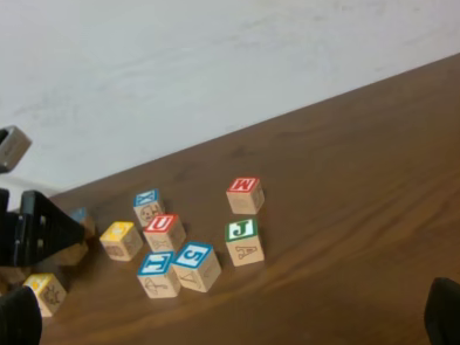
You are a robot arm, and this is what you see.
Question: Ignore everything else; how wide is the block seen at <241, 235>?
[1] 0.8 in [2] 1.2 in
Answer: 2

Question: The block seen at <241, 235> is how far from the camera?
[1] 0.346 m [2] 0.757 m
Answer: 1

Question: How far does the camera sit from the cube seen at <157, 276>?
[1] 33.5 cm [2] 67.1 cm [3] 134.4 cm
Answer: 1

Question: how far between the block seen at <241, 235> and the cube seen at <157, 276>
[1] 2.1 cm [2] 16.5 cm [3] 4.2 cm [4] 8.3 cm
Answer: 4

